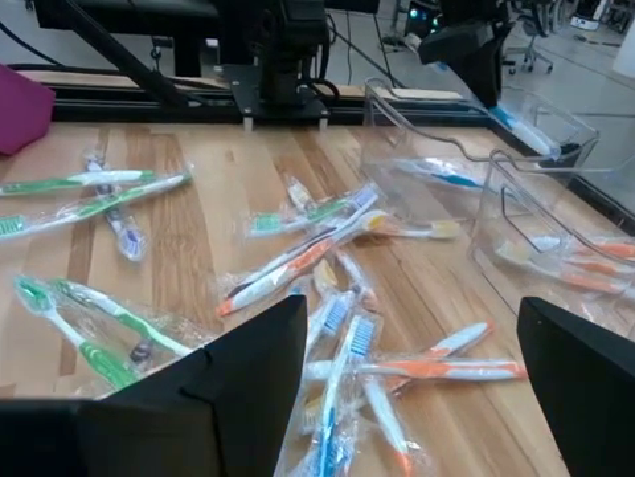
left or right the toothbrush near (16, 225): left
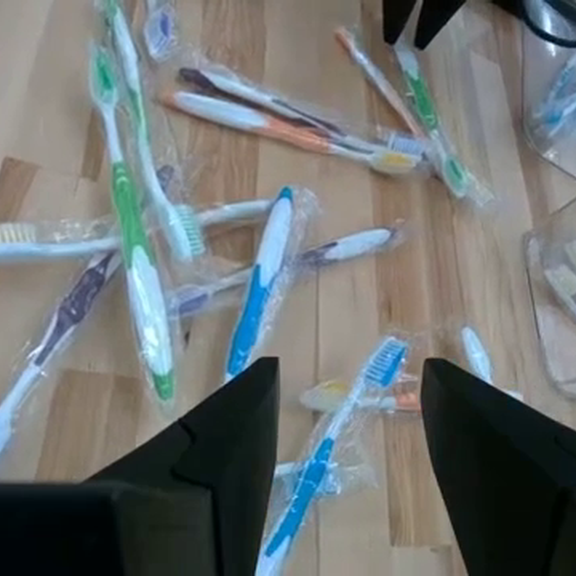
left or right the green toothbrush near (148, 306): left
